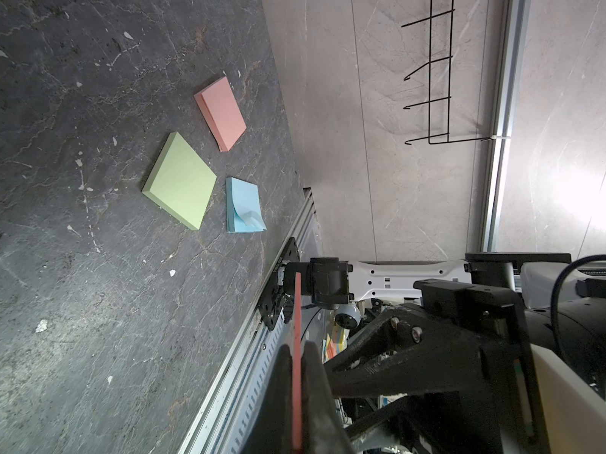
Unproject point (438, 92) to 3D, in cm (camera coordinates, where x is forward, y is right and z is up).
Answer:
(56.9, 30.6, 28.5)

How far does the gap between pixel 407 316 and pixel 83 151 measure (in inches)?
10.17

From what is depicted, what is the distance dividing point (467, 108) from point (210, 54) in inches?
21.63

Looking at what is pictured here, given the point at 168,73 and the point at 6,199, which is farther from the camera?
the point at 168,73

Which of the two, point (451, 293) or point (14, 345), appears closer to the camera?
point (451, 293)

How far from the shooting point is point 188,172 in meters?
0.289

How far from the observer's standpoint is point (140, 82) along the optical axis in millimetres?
245

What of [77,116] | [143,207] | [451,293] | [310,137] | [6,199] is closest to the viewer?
[451,293]

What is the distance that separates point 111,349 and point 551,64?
2.662 ft

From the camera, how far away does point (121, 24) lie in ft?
0.746

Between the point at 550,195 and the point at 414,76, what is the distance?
0.426 m

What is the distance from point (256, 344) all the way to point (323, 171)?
1.565 ft

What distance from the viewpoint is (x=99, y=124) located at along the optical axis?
0.208 m

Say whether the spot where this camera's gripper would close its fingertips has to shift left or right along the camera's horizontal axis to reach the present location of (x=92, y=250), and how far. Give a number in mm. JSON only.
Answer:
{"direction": "left", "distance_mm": 168}

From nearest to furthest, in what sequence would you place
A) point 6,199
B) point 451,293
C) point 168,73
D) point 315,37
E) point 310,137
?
1. point 451,293
2. point 6,199
3. point 168,73
4. point 315,37
5. point 310,137

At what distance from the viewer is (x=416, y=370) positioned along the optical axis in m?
0.104

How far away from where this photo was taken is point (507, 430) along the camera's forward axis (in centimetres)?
10.3

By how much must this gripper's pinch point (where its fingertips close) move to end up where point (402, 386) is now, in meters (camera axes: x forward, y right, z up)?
(0.006, 0.041, -0.012)

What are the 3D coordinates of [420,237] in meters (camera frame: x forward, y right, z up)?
(0.772, 0.351, -0.027)

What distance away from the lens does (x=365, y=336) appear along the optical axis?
0.449 feet

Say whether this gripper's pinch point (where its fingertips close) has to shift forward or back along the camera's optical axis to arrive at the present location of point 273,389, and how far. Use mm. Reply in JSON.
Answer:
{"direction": "back", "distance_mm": 21}

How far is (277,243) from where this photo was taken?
1.760ft

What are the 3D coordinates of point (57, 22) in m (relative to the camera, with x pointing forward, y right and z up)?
(0.180, -0.184, 0.143)

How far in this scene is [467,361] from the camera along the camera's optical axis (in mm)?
102

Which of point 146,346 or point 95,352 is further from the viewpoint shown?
point 146,346

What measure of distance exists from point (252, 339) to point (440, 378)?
1.229 feet

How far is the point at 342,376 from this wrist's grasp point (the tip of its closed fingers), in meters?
0.025
